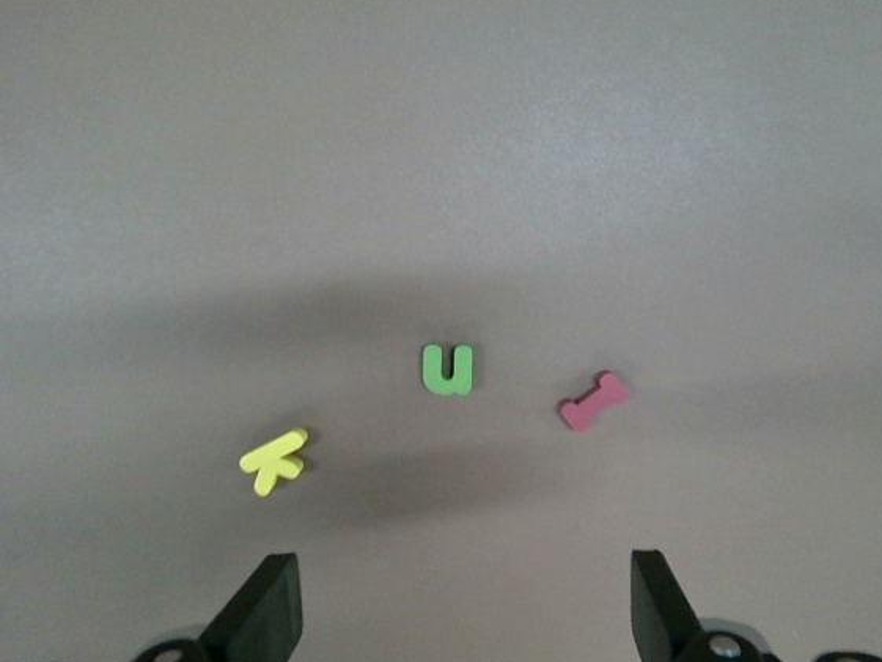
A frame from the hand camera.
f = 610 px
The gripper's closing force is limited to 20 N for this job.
- how far ahead along the gripper direction is the yellow letter seen at (277,459)
I need it in meters. Digits only.
= 0.128
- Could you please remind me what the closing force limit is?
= It's 20 N.
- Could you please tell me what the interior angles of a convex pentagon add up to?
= The interior angles of a convex pentagon add up to 540 degrees.
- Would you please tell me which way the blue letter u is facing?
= The u is green, not blue; it's upright.
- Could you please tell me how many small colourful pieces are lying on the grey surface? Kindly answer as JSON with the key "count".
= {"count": 3}
- gripper axis vs the spot seen at (591,401): inside 0.03 metres?
= Nope
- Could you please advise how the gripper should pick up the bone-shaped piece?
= Please grip it gently across its narrow middle, with the jaws turned to match its slant.
